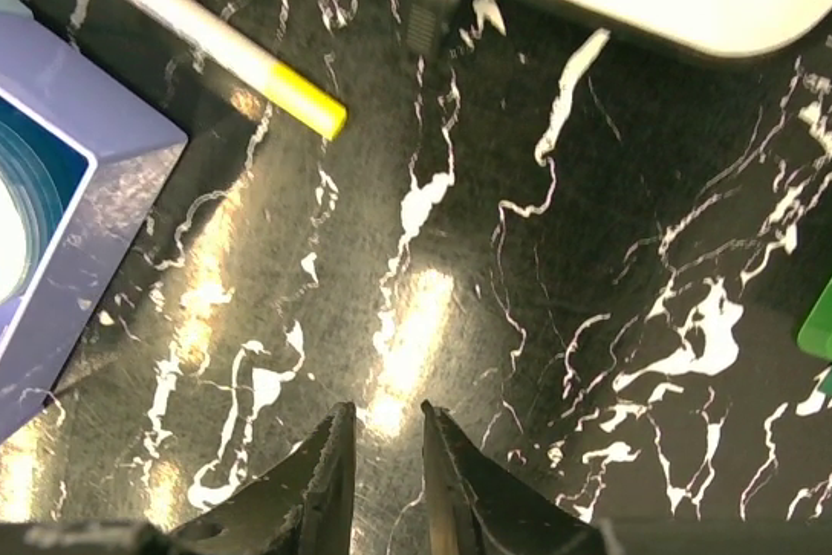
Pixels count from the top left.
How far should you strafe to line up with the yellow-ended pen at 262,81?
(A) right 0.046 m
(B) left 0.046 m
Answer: (B) left 0.046 m
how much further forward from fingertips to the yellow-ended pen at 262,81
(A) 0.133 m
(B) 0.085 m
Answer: (A) 0.133 m
